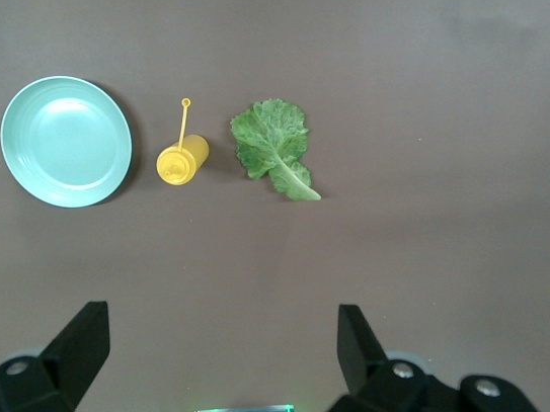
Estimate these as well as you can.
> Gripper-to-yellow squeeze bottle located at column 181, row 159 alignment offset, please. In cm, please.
Translate 7.0 cm left and 3.8 cm up.
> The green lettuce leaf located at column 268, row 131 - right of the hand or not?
yep
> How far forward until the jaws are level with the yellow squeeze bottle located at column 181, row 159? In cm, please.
The yellow squeeze bottle located at column 181, row 159: 30.5 cm.
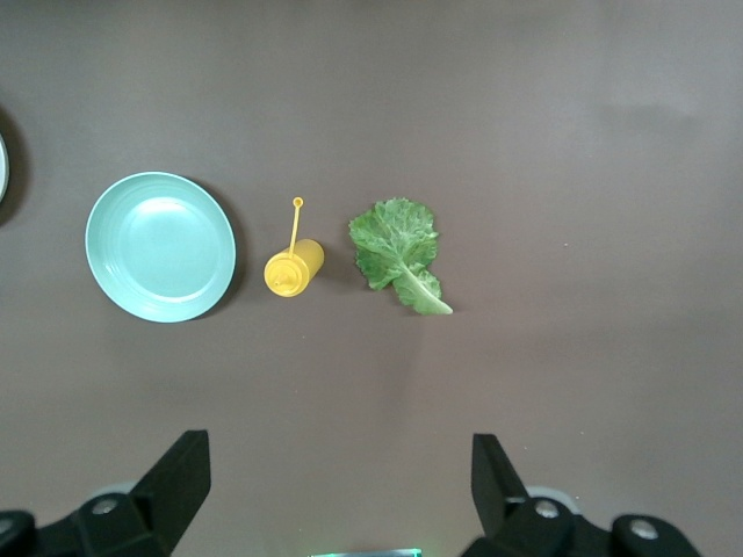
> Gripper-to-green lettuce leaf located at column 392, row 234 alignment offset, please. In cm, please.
Translate 3.9 cm right and 6.9 cm up.
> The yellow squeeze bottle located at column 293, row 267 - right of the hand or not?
nope
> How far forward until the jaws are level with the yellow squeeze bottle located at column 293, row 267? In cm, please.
The yellow squeeze bottle located at column 293, row 267: 30.5 cm.
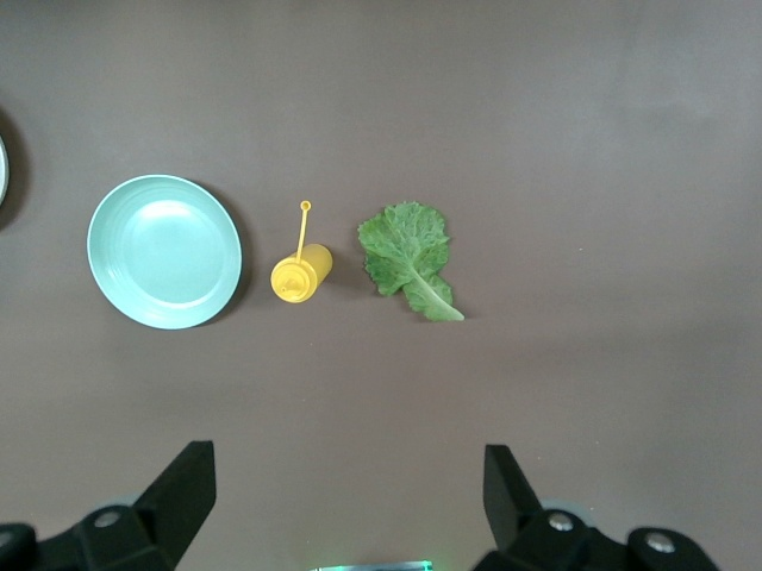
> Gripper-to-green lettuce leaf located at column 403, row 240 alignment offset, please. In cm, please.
Translate 3.9 cm right and 6.9 cm up.
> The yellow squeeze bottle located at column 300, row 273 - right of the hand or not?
nope
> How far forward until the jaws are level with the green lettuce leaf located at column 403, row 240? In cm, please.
The green lettuce leaf located at column 403, row 240: 43.6 cm.
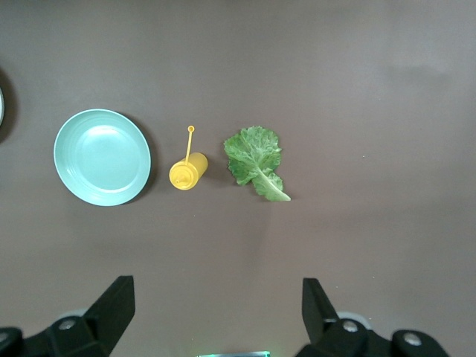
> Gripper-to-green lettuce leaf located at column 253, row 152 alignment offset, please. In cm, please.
Translate 4.4 cm right and 6.6 cm up.
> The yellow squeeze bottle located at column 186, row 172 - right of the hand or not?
nope
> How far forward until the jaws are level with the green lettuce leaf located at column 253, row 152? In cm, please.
The green lettuce leaf located at column 253, row 152: 43.3 cm.
